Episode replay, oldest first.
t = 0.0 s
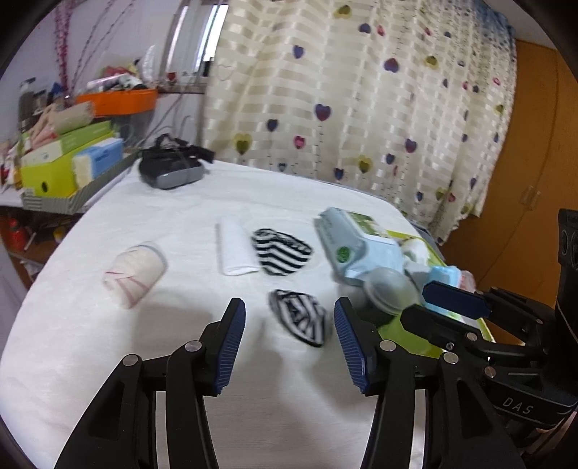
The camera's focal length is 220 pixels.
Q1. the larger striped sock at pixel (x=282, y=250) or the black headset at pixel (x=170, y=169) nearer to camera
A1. larger striped sock

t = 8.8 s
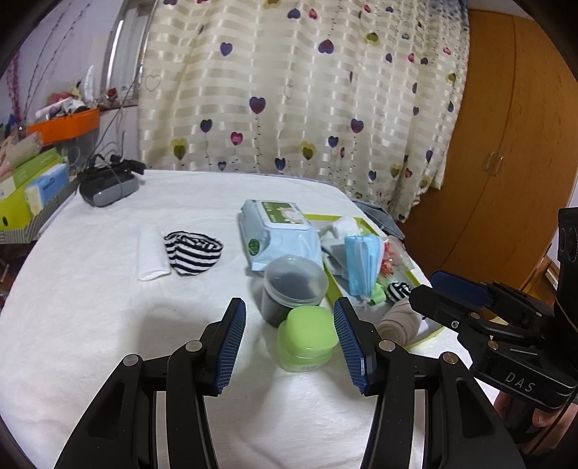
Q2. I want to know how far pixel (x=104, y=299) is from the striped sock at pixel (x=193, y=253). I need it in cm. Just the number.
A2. 13.9

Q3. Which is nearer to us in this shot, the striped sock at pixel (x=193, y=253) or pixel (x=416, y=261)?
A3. striped sock at pixel (x=193, y=253)

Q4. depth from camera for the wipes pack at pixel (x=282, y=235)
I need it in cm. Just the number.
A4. 28.0

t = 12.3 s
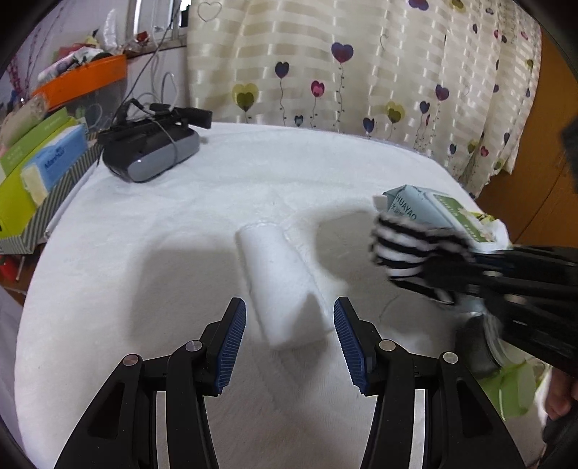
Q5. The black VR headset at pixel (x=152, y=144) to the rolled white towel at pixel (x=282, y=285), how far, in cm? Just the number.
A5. 23.6

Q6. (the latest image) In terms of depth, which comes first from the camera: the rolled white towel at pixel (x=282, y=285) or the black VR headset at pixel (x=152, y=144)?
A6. rolled white towel

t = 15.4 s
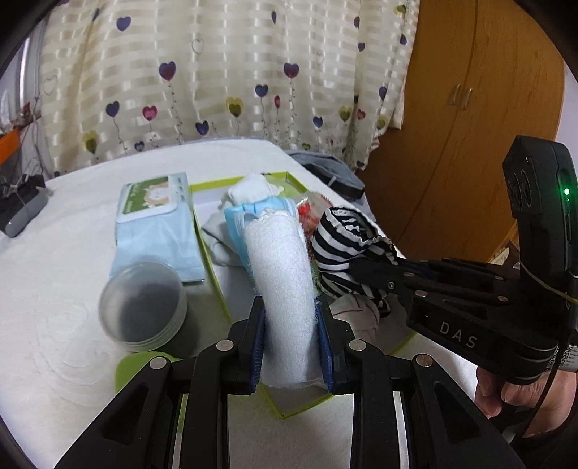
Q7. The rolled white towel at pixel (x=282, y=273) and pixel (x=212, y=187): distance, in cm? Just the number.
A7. 22.4

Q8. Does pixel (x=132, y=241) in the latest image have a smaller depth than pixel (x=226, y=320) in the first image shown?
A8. Nope.

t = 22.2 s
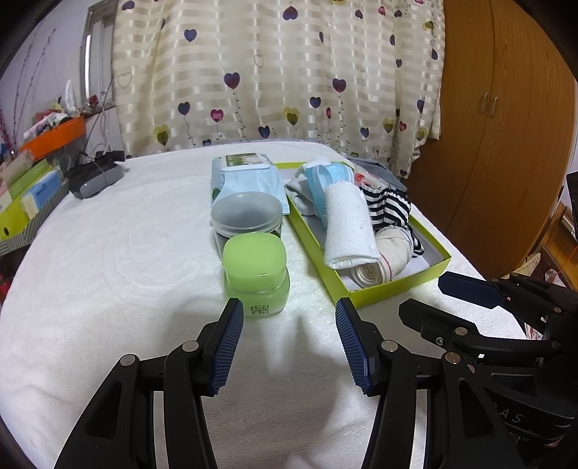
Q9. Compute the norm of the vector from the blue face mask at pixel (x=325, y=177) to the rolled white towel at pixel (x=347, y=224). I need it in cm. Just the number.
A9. 8.0

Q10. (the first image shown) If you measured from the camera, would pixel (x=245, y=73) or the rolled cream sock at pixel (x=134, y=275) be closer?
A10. rolled cream sock at pixel (x=134, y=275)

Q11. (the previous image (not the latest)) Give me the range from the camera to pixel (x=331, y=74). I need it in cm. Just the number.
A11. 65.2

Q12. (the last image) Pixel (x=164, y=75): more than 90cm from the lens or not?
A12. Nope.

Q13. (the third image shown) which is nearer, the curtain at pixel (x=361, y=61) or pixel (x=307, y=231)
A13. pixel (x=307, y=231)

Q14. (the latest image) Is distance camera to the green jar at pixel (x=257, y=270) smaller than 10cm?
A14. Nope.

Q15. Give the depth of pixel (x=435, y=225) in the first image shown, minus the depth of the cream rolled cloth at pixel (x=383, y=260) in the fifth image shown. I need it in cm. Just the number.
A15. 82.3

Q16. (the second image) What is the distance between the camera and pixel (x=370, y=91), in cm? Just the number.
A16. 70.6

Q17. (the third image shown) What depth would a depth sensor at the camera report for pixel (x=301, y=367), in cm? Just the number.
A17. 13.6

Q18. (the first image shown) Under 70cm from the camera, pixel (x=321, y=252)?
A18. Yep.

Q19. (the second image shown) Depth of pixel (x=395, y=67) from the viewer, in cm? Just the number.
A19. 62.0

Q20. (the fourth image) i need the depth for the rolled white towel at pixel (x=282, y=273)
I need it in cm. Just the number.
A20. 10.6

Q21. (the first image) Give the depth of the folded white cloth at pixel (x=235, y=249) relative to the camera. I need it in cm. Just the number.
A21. 27.7

